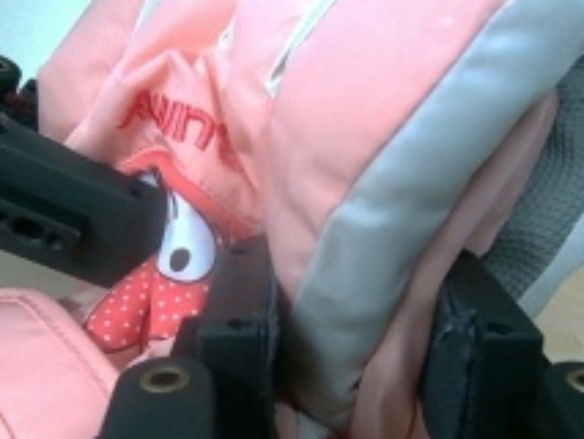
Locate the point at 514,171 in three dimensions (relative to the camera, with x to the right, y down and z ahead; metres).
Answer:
(0.032, -0.007, 0.088)

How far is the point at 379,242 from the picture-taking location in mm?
77

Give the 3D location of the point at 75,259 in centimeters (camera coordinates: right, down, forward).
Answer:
(-3.6, 0.7, 9.9)

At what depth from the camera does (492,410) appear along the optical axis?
74 mm

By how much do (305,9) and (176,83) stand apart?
0.090ft

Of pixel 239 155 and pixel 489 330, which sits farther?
pixel 239 155

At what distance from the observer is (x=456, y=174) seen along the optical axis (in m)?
0.074

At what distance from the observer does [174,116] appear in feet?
0.334

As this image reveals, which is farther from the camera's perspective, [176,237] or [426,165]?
[176,237]

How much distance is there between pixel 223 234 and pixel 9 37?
15.52 inches

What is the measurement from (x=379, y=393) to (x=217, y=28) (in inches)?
2.53

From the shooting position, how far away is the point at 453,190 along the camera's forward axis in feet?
0.252

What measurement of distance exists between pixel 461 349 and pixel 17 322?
0.065m

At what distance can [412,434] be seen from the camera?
9.4 centimetres

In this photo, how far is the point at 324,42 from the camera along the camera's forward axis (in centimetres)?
7.9

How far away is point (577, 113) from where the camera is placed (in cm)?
10.4

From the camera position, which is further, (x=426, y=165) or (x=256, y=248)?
(x=256, y=248)

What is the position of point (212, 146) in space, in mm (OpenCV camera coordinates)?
(-13, -12, 100)

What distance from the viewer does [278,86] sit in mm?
85
